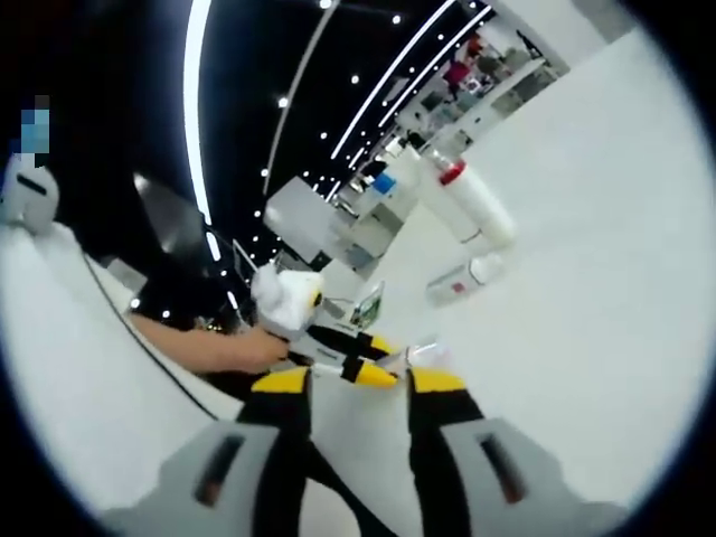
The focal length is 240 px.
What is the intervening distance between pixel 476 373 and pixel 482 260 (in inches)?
5.47

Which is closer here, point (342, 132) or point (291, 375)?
point (291, 375)

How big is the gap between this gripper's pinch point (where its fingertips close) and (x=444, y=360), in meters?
0.141

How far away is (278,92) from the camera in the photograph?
2.344 meters

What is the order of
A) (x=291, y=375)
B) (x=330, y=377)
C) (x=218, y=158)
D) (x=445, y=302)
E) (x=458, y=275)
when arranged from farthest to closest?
(x=218, y=158) > (x=330, y=377) > (x=445, y=302) > (x=458, y=275) > (x=291, y=375)

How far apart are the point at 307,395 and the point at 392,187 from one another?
10.234 ft

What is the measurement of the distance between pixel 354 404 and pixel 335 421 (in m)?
0.045

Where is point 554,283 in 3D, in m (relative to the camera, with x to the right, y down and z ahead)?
(0.184, 0.017, 0.165)

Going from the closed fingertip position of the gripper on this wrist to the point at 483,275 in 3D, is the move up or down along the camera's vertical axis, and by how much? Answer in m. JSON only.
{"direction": "up", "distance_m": 0.043}

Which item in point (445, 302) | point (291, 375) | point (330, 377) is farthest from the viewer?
point (330, 377)

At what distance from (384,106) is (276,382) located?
644.7 cm

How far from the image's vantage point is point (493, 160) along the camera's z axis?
51.9 centimetres

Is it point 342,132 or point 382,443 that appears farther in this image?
point 342,132

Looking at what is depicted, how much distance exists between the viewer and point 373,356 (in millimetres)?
293

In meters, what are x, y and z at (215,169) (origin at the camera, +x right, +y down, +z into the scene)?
(-2.052, -1.372, 2.669)

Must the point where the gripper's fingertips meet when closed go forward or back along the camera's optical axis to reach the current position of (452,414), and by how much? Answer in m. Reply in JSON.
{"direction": "back", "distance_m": 0.069}

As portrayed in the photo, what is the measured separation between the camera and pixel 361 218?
12.371 feet

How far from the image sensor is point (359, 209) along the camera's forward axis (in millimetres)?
3767

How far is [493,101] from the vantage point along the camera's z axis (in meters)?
1.510

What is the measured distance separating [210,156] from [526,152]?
330.0cm

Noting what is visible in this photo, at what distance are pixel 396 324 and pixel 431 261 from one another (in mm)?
151

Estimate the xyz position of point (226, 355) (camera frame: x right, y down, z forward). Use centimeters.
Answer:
(-17.7, 11.9, 25.9)

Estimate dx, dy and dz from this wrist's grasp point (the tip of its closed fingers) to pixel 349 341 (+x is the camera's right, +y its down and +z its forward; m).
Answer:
(-0.025, 0.044, 0.169)

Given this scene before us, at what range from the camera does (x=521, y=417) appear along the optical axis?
0.110 metres

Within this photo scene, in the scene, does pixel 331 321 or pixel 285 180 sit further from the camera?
pixel 285 180

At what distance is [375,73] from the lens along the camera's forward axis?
350.5 centimetres

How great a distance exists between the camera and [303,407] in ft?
0.246
